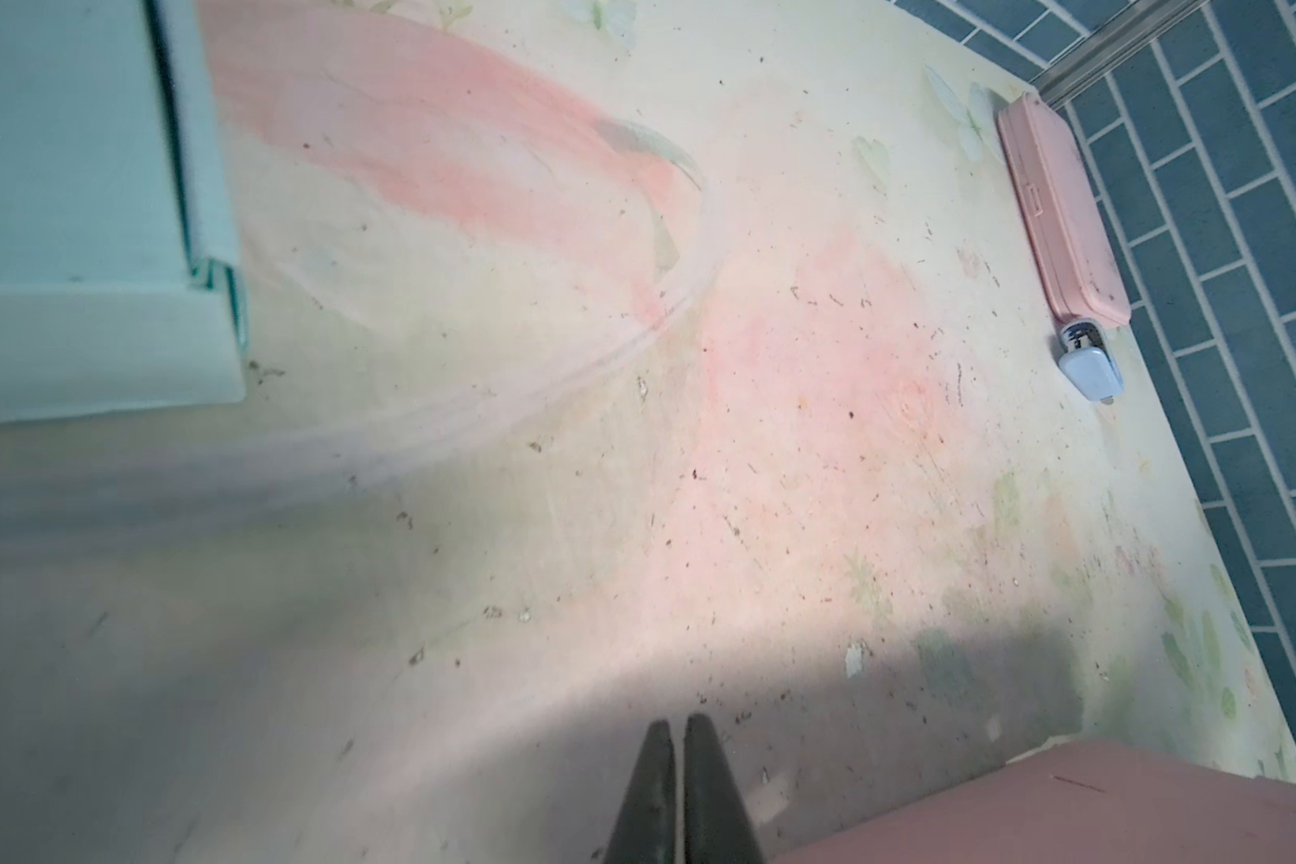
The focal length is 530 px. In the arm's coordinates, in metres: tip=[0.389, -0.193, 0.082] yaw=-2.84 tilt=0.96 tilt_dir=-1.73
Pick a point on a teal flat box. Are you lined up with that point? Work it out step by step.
Teal flat box: at (63, 162)
Where the gripper would land if lowered vertically: (533, 709)
Error right in the image ≈ -0.109 m
Error up in the image ≈ 0.091 m
Image right, in the arm's axes = (cos(yaw), sin(yaw)) = (cos(-2.84), sin(-2.84)) = (-0.955, -0.297)
Image up, in the arm's axes = (-sin(yaw), cos(yaw)) = (0.297, -0.955)
Move = error right · image right + error up · image up = -0.109 · (-0.955, -0.297) + 0.091 · (0.297, -0.955) = (0.131, -0.055) m
Goal = tip + move = (0.389, -0.193) + (0.131, -0.055) = (0.520, -0.248) m
Distance to move = √(0.131² + (-0.055)²) = 0.142 m
Lined up (within 0.02 m)? 0.142 ≥ 0.02, so no
